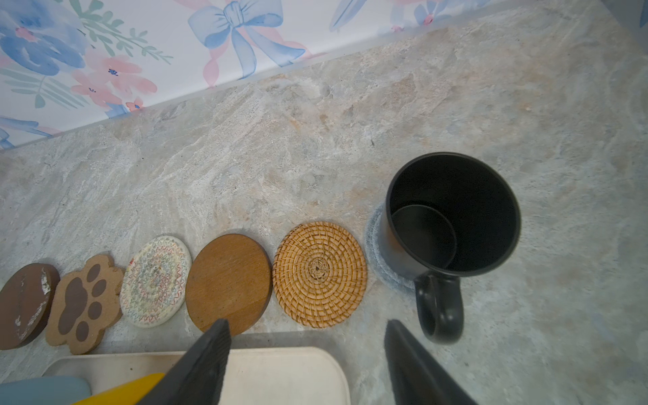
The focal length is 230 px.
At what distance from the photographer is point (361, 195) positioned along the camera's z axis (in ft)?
0.903

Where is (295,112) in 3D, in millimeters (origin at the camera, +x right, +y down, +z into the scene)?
(-17, -127, 342)

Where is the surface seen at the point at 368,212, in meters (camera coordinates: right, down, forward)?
(0.072, 0.011, 0.266)

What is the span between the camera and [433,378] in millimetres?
62

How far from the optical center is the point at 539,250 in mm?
217

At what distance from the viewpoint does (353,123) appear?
31.2 centimetres

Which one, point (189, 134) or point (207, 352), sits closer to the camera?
point (207, 352)

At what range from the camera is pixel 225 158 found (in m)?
0.344

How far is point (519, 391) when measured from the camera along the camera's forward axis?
7.41 inches

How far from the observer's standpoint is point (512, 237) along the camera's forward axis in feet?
0.458

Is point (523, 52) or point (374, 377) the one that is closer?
point (374, 377)

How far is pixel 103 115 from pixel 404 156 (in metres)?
0.582

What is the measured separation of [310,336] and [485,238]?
182mm

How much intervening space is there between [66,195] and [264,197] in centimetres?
37.9

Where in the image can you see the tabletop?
(316,140)

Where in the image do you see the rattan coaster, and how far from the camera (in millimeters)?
[319, 273], 252 millimeters

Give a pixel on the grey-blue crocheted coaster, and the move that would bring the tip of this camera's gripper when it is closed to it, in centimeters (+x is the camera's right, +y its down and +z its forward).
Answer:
(373, 241), offset (7.4, -1.0, 15.4)

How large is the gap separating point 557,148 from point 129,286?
1.739 ft

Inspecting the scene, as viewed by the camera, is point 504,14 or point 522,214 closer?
point 522,214

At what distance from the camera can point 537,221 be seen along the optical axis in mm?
225
